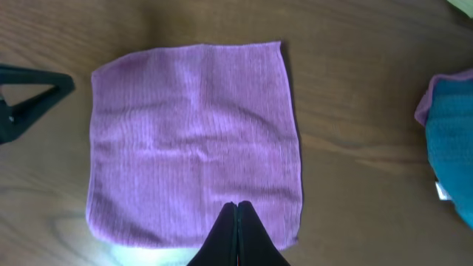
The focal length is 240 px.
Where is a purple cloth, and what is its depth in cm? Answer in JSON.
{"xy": [194, 141], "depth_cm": 35.1}
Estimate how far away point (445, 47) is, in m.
0.333
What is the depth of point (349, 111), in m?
0.337
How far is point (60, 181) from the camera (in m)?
0.364
